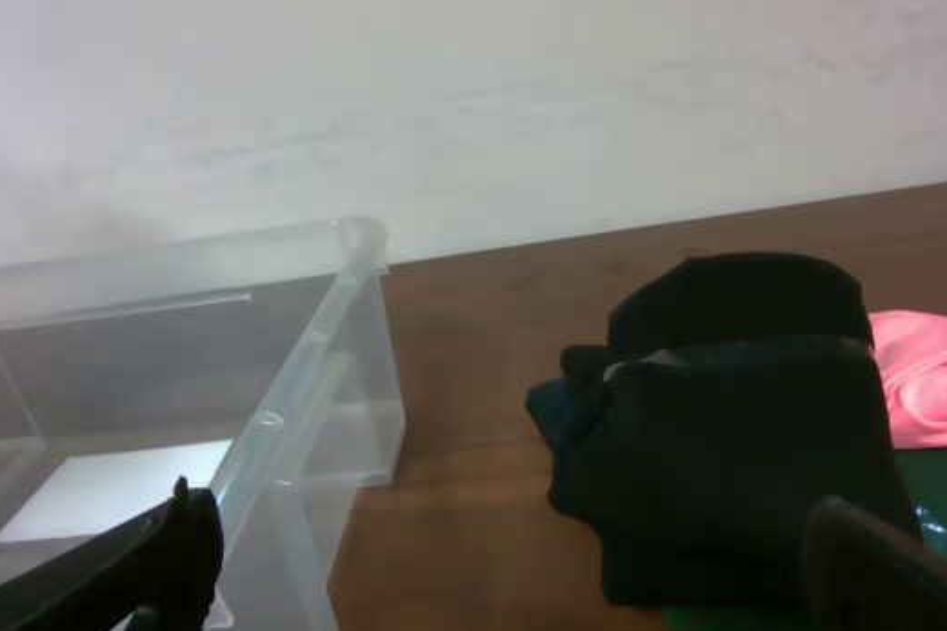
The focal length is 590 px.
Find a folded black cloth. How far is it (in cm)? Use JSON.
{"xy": [733, 419], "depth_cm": 22.1}
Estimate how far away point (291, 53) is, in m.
0.524
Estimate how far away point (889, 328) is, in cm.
26.0
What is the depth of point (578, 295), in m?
0.506
